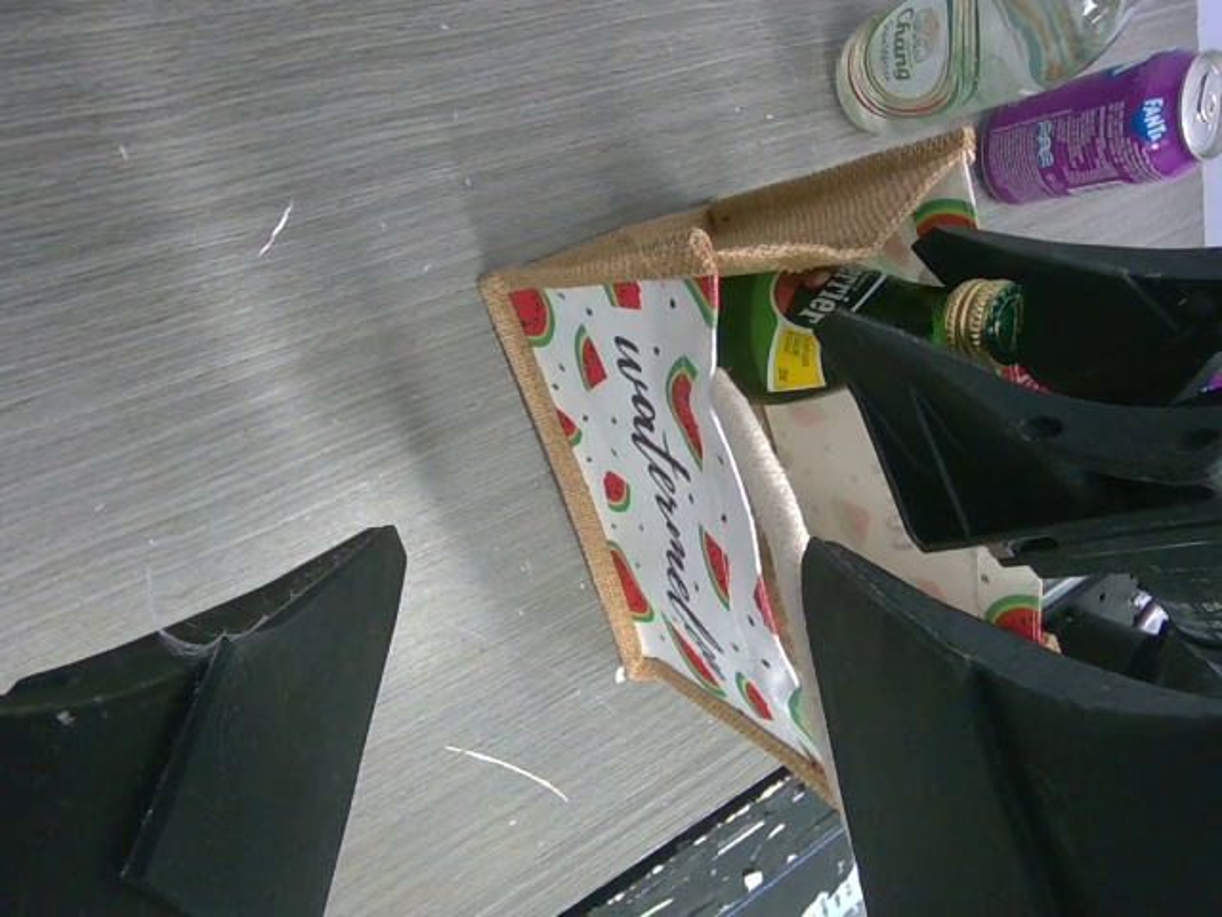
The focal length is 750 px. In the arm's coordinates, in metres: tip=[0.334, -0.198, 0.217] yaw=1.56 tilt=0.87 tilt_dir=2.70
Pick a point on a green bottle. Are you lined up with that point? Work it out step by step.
Green bottle: pixel (770, 354)
Where the gripper would land, going straight down: (397, 451)
Error right in the picture: about 0.125 m
Error up in the picture: about 0.042 m
Picture right, in the arm's axes = (cos(yaw), sin(yaw)) = (cos(1.56), sin(1.56)) = (0.011, 1.000)
Picture up, in the arm's axes = (-sin(yaw), cos(yaw)) = (-1.000, 0.011)
Move = error right * picture right + error up * picture up = 0.125 * (0.011, 1.000) + 0.042 * (-1.000, 0.011) = (-0.041, 0.125) m
New position = tip + move = (0.334, -0.198) + (-0.041, 0.125) = (0.293, -0.073) m
Distance to move = sqrt((-0.041)^2 + 0.125^2) = 0.132 m
Lined up (within 0.02 m)? 0.132 >= 0.02, so no
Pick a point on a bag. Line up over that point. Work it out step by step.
Bag: pixel (694, 524)
Where the gripper would land, going straight down: (397, 451)
Error right in the picture: about 0.084 m
Error up in the picture: about -0.020 m
Picture right, in the arm's axes = (cos(yaw), sin(yaw)) = (cos(1.56), sin(1.56)) = (0.011, 1.000)
Picture up, in the arm's axes = (-sin(yaw), cos(yaw)) = (-1.000, 0.011)
Move = error right * picture right + error up * picture up = 0.084 * (0.011, 1.000) + (-0.020) * (-1.000, 0.011) = (0.021, 0.084) m
New position = tip + move = (0.334, -0.198) + (0.021, 0.084) = (0.355, -0.114) m
Distance to move = sqrt(0.021^2 + 0.084^2) = 0.087 m
Lined up to begin with (within 0.02 m)? 0.087 >= 0.02, so no
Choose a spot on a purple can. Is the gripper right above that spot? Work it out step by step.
Purple can: pixel (1138, 123)
Where the gripper would land, going straight down: (397, 451)
Error right in the picture: about 0.357 m
Error up in the picture: about 0.166 m
Picture right, in the arm's axes = (cos(yaw), sin(yaw)) = (cos(1.56), sin(1.56)) = (0.011, 1.000)
Picture up, in the arm's axes = (-sin(yaw), cos(yaw)) = (-1.000, 0.011)
Move = error right * picture right + error up * picture up = 0.357 * (0.011, 1.000) + 0.166 * (-1.000, 0.011) = (-0.162, 0.359) m
New position = tip + move = (0.334, -0.198) + (-0.162, 0.359) = (0.172, 0.161) m
Distance to move = sqrt((-0.162)^2 + 0.359^2) = 0.394 m
Lined up (within 0.02 m)? 0.394 >= 0.02, so no
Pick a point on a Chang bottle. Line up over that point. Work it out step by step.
Chang bottle: pixel (930, 58)
Where the gripper would land, going straight down: (397, 451)
Error right in the picture: about 0.237 m
Error up in the picture: about 0.185 m
Picture right, in the arm's axes = (cos(yaw), sin(yaw)) = (cos(1.56), sin(1.56)) = (0.011, 1.000)
Picture up, in the arm's axes = (-sin(yaw), cos(yaw)) = (-1.000, 0.011)
Move = error right * picture right + error up * picture up = 0.237 * (0.011, 1.000) + 0.185 * (-1.000, 0.011) = (-0.182, 0.239) m
New position = tip + move = (0.334, -0.198) + (-0.182, 0.239) = (0.152, 0.041) m
Distance to move = sqrt((-0.182)^2 + 0.239^2) = 0.300 m
Lined up to begin with (within 0.02 m)? 0.300 >= 0.02, so no
